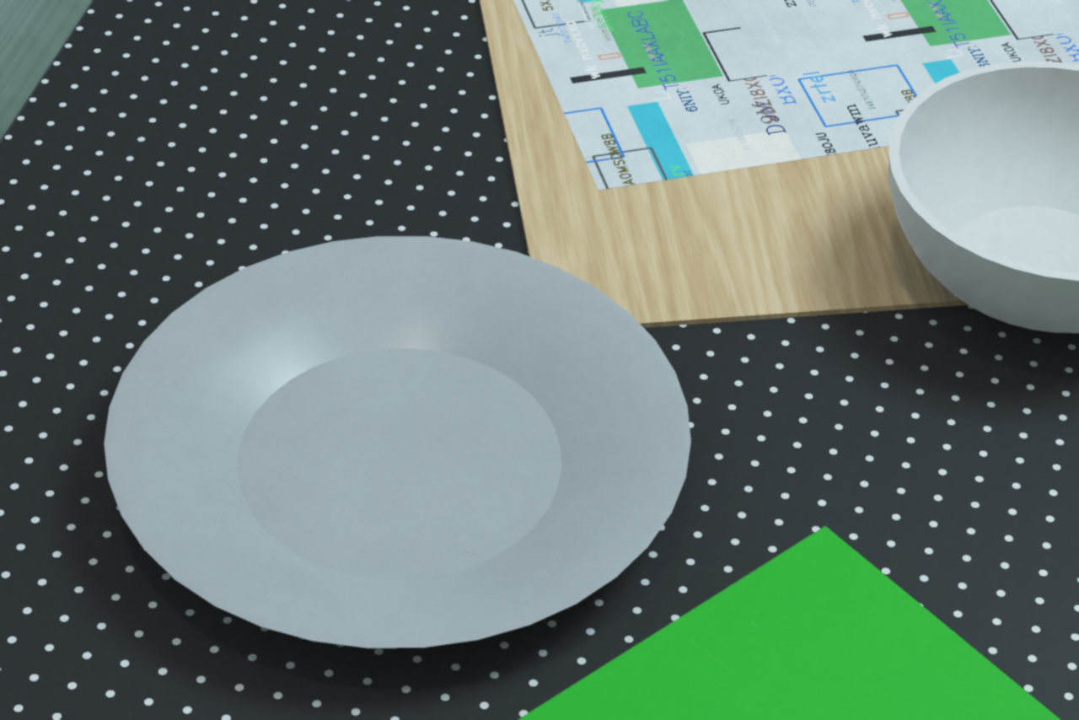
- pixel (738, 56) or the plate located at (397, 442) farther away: pixel (738, 56)
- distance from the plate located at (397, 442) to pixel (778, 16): 0.247 meters
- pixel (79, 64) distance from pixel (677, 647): 0.327 meters
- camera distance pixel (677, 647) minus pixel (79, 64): -0.206 meters
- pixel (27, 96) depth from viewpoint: 1.242 meters
